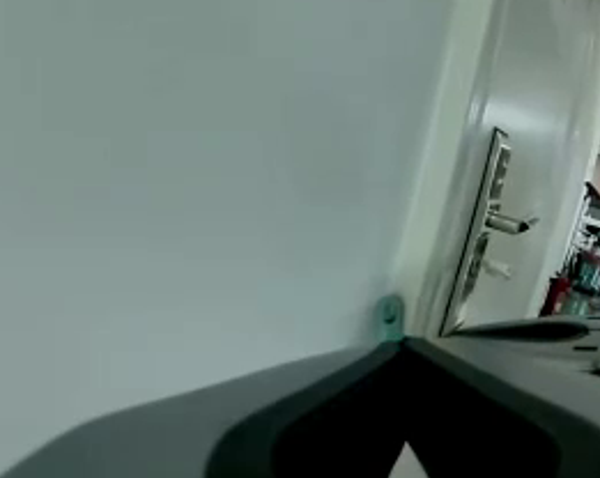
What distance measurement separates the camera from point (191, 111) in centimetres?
13.7

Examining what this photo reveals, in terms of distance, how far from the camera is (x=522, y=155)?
51.3 centimetres

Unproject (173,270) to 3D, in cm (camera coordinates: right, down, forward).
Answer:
(-5.6, 1.4, 16.0)

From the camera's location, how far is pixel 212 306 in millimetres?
184

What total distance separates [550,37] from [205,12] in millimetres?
630

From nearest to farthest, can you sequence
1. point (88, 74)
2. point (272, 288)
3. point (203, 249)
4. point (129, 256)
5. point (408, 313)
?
point (88, 74) < point (129, 256) < point (203, 249) < point (272, 288) < point (408, 313)

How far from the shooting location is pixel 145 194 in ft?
0.454

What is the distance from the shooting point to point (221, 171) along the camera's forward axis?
159mm

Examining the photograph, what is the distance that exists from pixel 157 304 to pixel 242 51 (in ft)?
0.383

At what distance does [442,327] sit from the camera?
0.474 metres

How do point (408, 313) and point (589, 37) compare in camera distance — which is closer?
point (408, 313)

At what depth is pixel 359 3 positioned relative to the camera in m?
0.168

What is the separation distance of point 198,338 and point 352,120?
0.498 ft

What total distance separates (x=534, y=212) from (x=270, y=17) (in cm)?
85.3

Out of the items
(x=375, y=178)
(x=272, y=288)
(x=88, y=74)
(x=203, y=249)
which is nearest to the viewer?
(x=88, y=74)

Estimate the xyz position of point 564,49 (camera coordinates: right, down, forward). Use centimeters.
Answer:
(56.9, -41.3, 53.6)

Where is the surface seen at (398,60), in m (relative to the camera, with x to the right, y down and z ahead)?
(0.064, -0.123, 0.212)

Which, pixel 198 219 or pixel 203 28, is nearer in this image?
pixel 203 28

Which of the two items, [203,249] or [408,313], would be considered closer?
[203,249]

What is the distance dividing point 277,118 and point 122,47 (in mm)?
78

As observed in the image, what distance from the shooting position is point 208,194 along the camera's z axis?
0.158 metres

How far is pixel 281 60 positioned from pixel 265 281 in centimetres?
12.0

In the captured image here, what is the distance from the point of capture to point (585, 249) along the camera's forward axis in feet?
10.190
